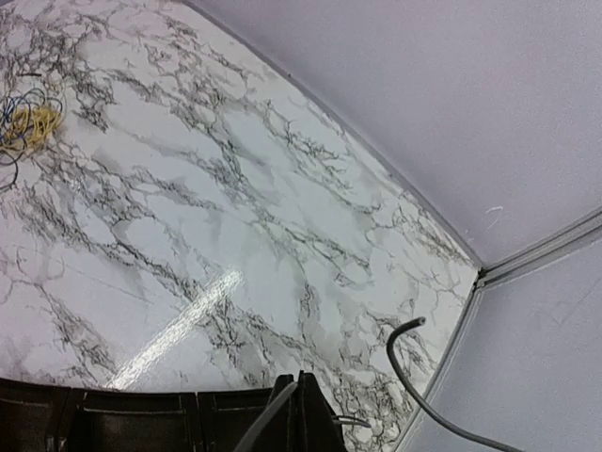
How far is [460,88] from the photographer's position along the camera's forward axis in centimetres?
39.8

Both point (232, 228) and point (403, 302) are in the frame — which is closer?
point (232, 228)

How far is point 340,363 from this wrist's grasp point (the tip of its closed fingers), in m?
0.292

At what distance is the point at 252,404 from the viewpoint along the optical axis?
265 mm

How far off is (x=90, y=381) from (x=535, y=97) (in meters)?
0.626

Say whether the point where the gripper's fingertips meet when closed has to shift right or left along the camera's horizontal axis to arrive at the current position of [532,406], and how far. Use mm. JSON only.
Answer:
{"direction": "right", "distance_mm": 269}

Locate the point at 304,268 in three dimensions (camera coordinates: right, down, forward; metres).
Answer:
(0.014, 0.056, 0.396)

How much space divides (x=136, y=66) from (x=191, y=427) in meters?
0.510

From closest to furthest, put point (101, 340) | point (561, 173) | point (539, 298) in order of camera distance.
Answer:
point (101, 340) → point (561, 173) → point (539, 298)

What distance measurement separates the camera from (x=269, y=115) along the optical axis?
1.618 ft

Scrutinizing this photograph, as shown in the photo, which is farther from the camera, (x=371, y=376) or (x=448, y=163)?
(x=448, y=163)

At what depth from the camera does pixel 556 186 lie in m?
0.374

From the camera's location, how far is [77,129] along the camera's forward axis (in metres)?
0.364

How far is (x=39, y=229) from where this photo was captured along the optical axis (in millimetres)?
295

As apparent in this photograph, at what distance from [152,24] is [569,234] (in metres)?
0.822

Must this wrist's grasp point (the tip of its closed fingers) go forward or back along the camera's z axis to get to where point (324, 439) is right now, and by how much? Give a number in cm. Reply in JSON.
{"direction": "back", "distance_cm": 3.4}

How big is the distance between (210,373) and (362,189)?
338 mm

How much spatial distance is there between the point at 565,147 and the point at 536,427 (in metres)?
0.362

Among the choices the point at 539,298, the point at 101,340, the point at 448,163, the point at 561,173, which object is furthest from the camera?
the point at 448,163

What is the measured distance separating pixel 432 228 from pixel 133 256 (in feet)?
1.480

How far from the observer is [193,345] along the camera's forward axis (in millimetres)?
311

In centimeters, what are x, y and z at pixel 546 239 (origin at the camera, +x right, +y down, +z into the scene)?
(42.1, 2.7, 42.7)

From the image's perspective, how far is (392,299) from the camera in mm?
421

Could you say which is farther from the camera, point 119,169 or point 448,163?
point 448,163

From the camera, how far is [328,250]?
420 mm

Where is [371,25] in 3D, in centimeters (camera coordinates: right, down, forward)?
(11.9, -30.0, 42.3)

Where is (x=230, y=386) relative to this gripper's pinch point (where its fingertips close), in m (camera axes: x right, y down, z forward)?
(-0.066, 0.117, 0.211)
